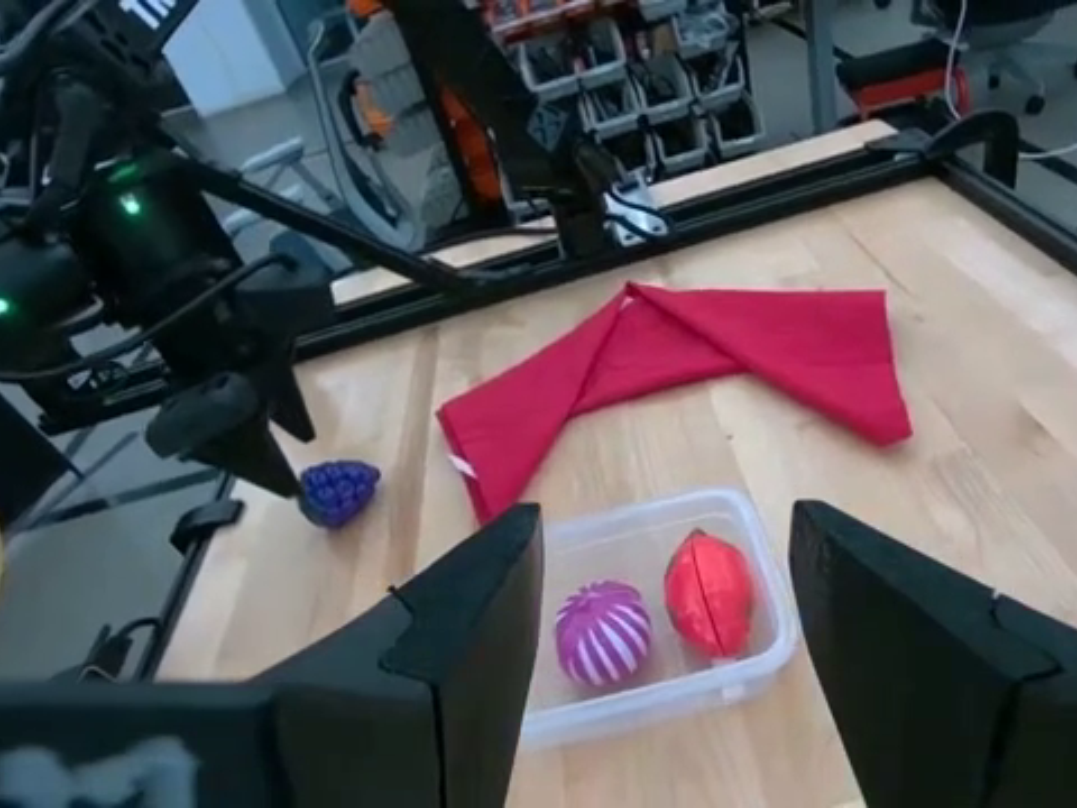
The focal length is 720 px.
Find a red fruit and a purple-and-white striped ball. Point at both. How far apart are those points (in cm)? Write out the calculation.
Red fruit: pixel (710, 593), depth: about 36.5 cm
Purple-and-white striped ball: pixel (604, 627), depth: about 37.1 cm
Difference across the image: about 5.7 cm
Depth difference = 37.1 - 36.5 = 0.6 cm
Total distance = sqrt(difference across the image^2 + depth difference^2) = sqrt(5.7^2 + 0.6^2) = 5.7 cm
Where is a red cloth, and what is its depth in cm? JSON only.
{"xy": [669, 337], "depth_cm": 62.8}
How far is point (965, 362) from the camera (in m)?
0.519
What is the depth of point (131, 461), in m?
2.480
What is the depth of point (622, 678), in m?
0.391
